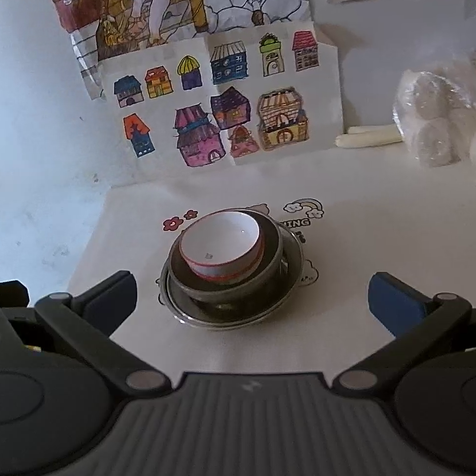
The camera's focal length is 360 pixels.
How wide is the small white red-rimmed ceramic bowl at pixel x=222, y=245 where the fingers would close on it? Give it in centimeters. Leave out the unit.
9.0
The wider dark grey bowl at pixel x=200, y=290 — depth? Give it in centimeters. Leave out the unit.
35.5
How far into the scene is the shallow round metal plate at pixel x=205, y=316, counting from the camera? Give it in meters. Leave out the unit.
0.356
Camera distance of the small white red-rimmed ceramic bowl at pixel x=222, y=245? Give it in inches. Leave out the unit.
15.2
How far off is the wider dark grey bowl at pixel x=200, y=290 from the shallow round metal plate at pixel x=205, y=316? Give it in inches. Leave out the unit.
1.2
